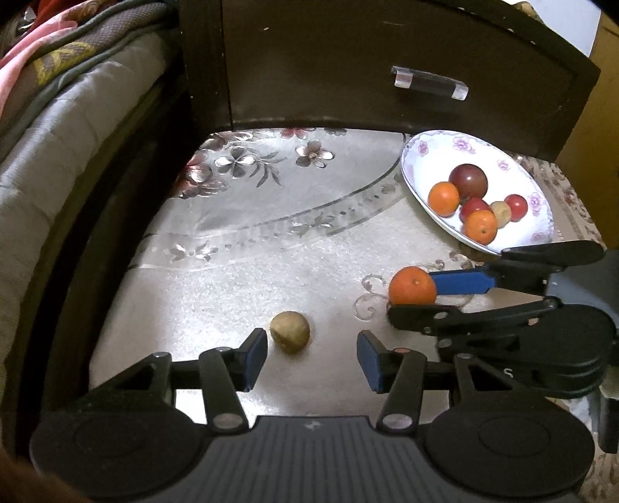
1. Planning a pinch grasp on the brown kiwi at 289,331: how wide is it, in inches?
~1.1 inches.
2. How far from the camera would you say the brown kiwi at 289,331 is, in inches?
~6.7 inches.
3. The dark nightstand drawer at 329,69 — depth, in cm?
~25.4 centimeters.
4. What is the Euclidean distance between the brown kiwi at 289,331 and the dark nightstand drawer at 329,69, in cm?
~26.6 centimeters.
